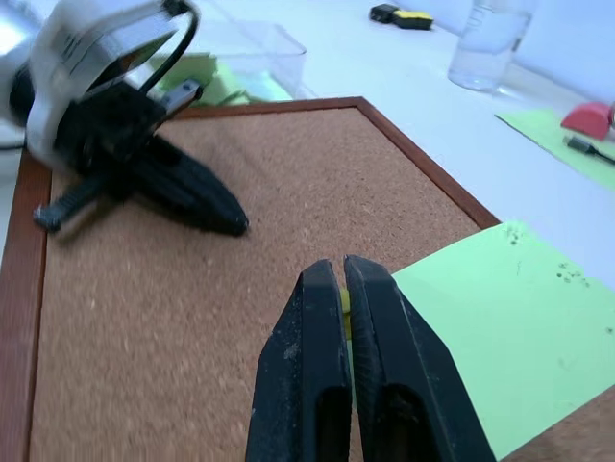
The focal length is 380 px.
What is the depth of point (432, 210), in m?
0.263
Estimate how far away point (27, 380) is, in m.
0.144
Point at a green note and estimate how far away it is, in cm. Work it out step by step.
Pixel: (526, 324)
Edge pixels: (475, 234), (574, 409)
Apparent span = √((574 - 475)² + (409 - 234)²) = 201 px
Physical span ≈ 6.2 cm
Depth = focal length · physical span / apparent span = 380 · 6.2 / 201 = 11.7 cm
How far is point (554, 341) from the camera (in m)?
0.113
